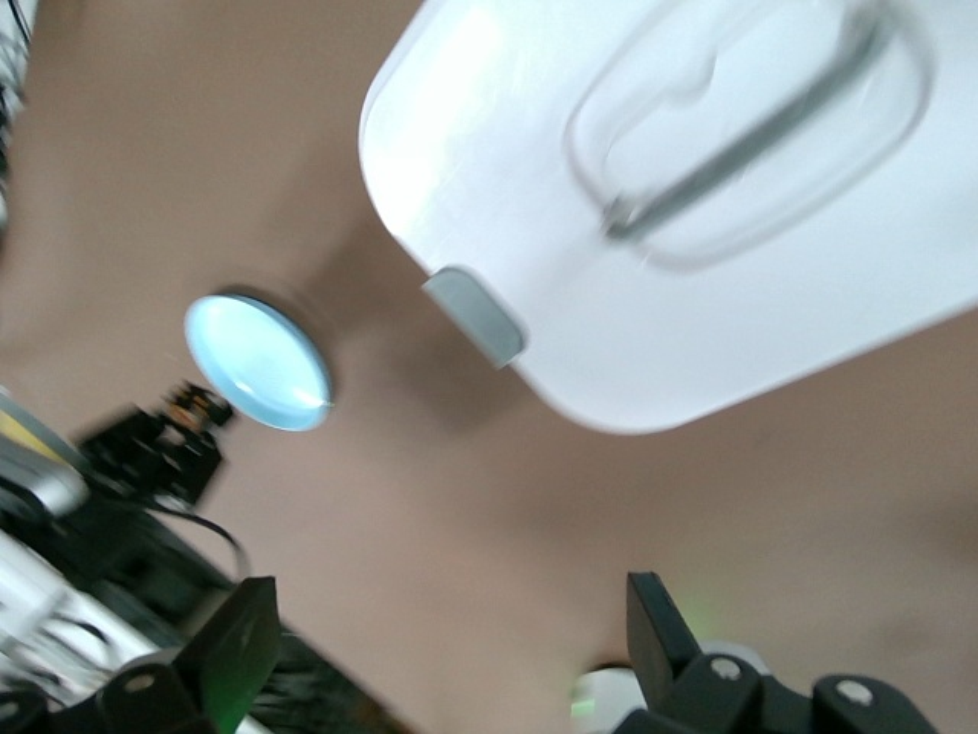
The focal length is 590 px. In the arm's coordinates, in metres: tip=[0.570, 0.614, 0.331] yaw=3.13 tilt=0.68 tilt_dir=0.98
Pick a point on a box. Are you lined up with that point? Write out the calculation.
Box: at (688, 199)
Going straight down, the gripper lands at: (610, 286)
Error right in the picture ≈ 0.027 m
Error up in the picture ≈ 0.048 m
Picture right, in the arm's axes = (cos(yaw), sin(yaw)) = (cos(3.13), sin(3.13)) = (-1.000, 0.012)
Picture up, in the arm's axes = (-sin(yaw), cos(yaw)) = (-0.012, -1.000)
Move = error right × picture right + error up × picture up = 0.027 × (-1.000, 0.012) + 0.048 × (-0.012, -1.000) = (-0.028, -0.048) m
New position = tip + move = (0.570, 0.614) + (-0.028, -0.048) = (0.542, 0.566) m
Length of the move = √((-0.028)² + (-0.048)²) = 0.056 m
Lined up (within 0.02 m)? 0.056 ≥ 0.02, so no
